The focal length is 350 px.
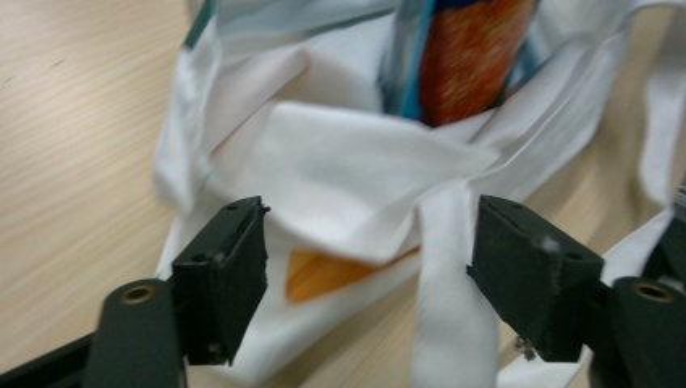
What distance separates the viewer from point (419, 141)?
0.557 ft

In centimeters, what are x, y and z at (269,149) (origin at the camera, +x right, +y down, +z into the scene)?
(-3.7, -2.3, 17.7)

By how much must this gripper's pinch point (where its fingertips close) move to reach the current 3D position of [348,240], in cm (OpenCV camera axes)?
(-0.7, 1.4, 5.4)

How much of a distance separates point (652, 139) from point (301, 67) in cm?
26.5

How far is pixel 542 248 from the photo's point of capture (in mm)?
70

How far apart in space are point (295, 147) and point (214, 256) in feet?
0.37

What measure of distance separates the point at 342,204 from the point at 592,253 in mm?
119

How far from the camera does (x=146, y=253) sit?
18.2cm

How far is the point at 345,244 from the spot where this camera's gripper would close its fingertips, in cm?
5.6

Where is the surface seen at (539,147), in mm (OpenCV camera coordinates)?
(103, -24, 183)

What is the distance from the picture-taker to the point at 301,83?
188 millimetres

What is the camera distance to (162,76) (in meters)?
0.27

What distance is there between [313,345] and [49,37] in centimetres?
32.2

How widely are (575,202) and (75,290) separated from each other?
289 mm

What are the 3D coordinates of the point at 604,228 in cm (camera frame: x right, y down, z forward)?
(16.2, 2.1, 21.6)

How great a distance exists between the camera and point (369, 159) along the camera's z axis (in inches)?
6.80

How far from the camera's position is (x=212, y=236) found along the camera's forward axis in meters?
0.08

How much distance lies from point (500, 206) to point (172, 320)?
0.08 m

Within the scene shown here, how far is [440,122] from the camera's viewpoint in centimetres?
19.8

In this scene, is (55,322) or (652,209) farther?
(652,209)

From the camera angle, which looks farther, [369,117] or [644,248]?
[644,248]

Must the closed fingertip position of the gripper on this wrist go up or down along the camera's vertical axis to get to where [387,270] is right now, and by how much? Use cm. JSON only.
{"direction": "down", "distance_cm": 2.9}

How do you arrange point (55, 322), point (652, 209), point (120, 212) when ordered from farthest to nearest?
point (652, 209)
point (120, 212)
point (55, 322)

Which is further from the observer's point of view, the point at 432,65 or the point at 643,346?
the point at 432,65

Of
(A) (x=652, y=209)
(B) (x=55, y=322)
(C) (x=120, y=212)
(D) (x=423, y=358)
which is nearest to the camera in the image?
(D) (x=423, y=358)

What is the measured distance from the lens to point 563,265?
0.214 ft

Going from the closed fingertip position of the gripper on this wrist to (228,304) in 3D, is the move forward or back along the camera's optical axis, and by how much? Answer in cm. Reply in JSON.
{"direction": "back", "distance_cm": 4.2}
